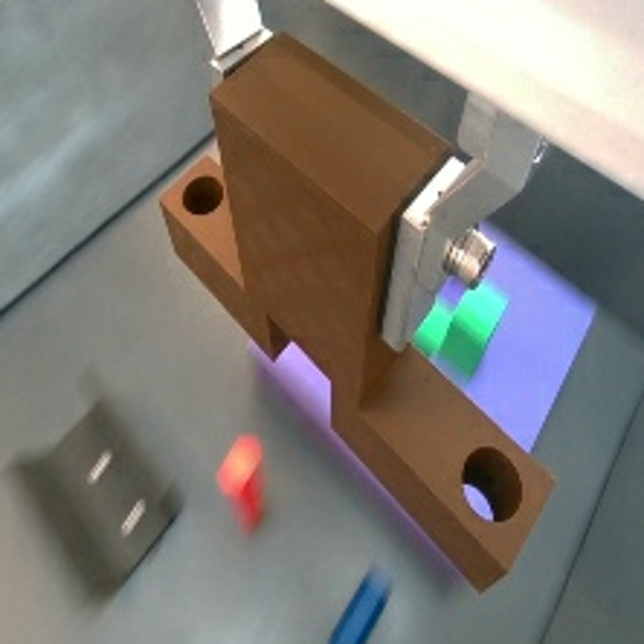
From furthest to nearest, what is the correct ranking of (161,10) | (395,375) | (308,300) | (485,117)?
(161,10) > (395,375) > (308,300) > (485,117)

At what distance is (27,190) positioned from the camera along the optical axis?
1.556 ft

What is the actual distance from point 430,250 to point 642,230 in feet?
1.50

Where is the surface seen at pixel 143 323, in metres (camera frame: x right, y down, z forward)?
(-0.189, 0.001, 0.470)

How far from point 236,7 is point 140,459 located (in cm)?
30.5

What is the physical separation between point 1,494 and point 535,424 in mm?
469

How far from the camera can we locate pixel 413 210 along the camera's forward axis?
0.331ft

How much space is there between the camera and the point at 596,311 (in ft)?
1.66

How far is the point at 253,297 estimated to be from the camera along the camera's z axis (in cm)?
17.2

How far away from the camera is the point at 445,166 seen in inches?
4.22

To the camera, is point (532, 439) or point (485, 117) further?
point (532, 439)

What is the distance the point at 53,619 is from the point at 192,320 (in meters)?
0.23

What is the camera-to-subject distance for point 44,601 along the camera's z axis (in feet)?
1.16

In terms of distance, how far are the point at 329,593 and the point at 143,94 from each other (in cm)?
47.1

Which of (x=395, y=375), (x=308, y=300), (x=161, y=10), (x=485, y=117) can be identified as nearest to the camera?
(x=485, y=117)

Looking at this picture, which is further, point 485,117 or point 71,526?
point 71,526

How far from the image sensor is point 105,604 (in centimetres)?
35.5

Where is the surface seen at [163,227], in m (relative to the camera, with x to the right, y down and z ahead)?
(-0.187, -0.083, 0.526)

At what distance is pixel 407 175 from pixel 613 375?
1.535 feet

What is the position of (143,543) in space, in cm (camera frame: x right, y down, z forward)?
(-15.1, 14.1, 37.0)

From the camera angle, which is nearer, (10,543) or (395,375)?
(395,375)

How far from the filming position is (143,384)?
17.34 inches

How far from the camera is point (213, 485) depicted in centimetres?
40.2
